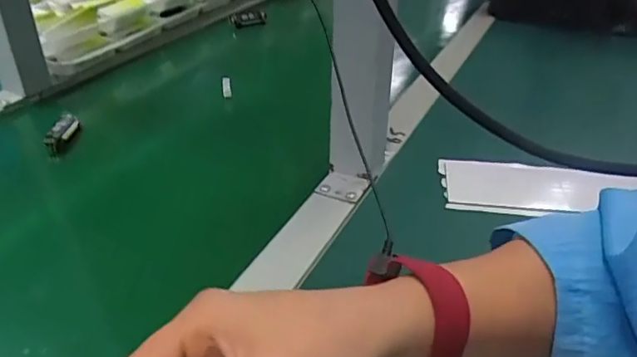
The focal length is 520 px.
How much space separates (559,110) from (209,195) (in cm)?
71.1

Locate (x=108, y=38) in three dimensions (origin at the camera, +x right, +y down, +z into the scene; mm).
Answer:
(-313, -209, 776)

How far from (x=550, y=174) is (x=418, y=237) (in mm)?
148

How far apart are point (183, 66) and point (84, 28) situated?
0.879 ft

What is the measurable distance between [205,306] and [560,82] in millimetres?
965

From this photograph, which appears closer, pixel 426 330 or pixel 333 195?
pixel 426 330

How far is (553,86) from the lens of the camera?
3.289 feet

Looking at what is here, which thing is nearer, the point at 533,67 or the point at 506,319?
the point at 506,319

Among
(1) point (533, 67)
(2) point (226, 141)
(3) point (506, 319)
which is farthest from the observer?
(1) point (533, 67)

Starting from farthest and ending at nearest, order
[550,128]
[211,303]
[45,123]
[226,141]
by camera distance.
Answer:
[550,128]
[226,141]
[45,123]
[211,303]

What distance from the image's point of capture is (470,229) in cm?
44.1

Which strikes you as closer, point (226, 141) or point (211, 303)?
point (211, 303)

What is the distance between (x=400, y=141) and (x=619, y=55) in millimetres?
623

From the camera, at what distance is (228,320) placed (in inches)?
8.40

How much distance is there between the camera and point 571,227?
0.295 meters

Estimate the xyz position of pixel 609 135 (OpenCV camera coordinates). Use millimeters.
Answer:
(634, -93, 1137)

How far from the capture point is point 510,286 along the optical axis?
0.252 m

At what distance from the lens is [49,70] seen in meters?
0.684

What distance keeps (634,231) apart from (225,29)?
822 mm

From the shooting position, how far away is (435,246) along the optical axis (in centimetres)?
45.6

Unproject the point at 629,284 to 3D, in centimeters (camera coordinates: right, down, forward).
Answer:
(15.0, 5.1, 25.3)

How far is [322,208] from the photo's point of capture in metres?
0.444

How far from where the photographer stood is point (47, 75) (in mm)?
665
